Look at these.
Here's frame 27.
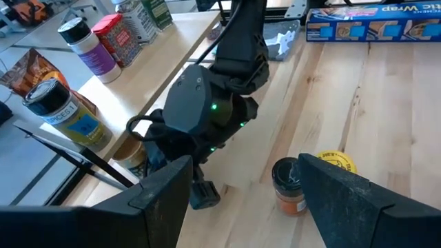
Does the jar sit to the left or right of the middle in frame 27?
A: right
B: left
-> A
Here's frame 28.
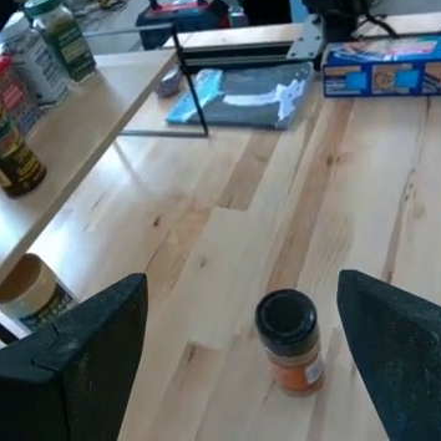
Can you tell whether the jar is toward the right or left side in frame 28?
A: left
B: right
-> A
